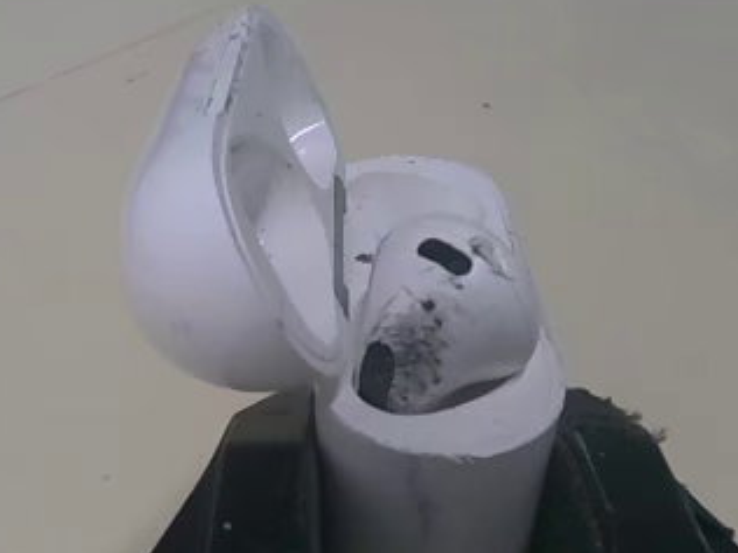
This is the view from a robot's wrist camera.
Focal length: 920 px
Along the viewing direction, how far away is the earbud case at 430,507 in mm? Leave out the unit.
71

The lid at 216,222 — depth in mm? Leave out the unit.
68

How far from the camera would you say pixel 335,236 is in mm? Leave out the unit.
80

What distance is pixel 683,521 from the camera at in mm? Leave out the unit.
67

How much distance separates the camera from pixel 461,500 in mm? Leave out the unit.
71

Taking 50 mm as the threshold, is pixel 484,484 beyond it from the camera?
yes

